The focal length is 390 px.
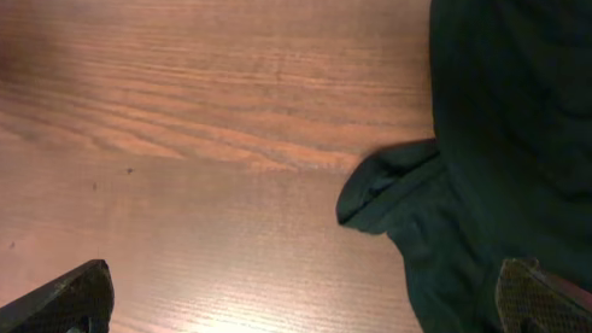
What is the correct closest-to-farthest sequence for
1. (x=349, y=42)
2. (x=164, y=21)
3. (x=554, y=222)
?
(x=554, y=222) → (x=349, y=42) → (x=164, y=21)

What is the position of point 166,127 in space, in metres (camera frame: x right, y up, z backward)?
(-0.125, 0.038, -0.379)

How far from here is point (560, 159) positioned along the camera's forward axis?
1.009 ft

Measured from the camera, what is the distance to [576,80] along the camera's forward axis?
0.311m

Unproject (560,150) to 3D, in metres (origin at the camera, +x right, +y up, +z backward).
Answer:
(0.212, 0.013, -0.308)

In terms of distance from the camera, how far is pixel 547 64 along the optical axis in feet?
1.045

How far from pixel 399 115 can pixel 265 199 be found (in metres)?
0.141

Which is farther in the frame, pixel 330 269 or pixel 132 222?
pixel 132 222

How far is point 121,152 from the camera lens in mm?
382

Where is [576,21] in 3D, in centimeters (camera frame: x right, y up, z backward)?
(23.8, 12.3, -31.9)

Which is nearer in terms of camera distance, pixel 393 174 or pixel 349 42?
pixel 393 174

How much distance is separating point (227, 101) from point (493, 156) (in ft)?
0.789

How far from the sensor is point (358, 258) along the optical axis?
1.085 ft

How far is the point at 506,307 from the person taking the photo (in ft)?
0.305

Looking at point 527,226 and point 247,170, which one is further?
point 247,170

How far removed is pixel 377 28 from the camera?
0.362 m

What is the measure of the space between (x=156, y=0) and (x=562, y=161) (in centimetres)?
41.1

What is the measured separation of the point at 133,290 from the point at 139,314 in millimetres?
21

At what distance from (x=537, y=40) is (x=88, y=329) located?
1.222 ft

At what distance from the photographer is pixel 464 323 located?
11.87 inches

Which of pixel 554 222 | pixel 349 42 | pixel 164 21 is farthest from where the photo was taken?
pixel 164 21

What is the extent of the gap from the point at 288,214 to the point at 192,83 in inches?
6.29

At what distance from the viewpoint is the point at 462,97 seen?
33.2 cm
